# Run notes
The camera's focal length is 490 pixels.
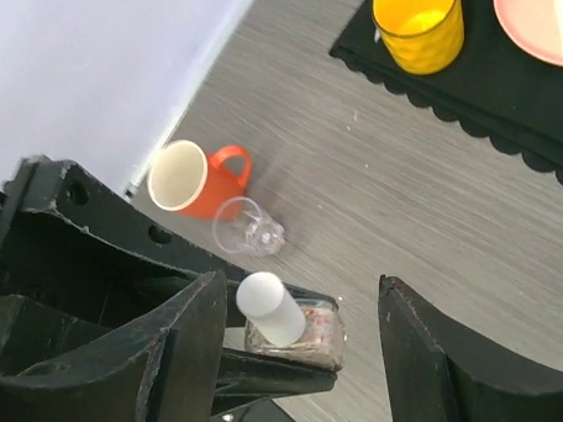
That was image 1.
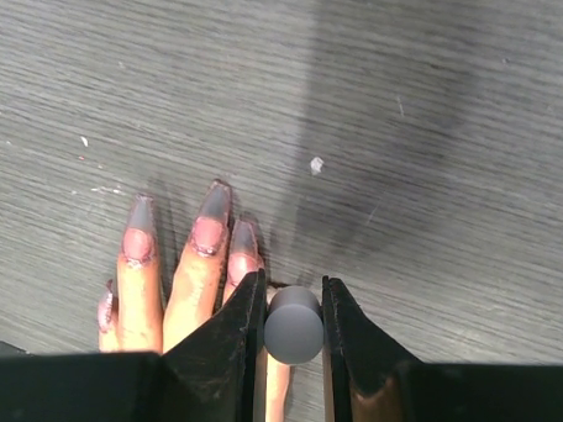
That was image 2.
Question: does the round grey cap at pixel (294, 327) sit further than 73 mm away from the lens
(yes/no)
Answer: yes

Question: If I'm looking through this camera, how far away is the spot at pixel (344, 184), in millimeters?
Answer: around 134 mm

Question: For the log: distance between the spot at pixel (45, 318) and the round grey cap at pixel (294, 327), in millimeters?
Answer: around 184 mm

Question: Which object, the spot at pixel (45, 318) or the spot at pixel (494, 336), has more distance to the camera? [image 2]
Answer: the spot at pixel (45, 318)

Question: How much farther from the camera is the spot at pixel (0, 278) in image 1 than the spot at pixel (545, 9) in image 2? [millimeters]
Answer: 52 mm

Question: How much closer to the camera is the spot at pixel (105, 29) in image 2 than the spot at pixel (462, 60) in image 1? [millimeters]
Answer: 402 mm

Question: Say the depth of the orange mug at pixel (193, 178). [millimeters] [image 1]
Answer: around 587 mm

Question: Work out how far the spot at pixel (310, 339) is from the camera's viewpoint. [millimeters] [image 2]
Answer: around 120 mm

